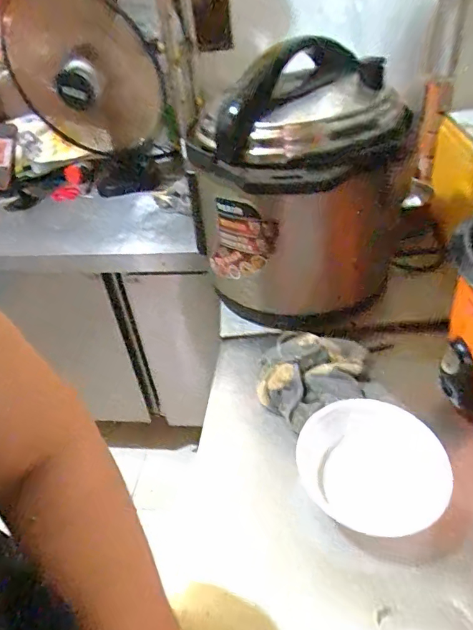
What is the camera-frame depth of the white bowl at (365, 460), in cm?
52.1
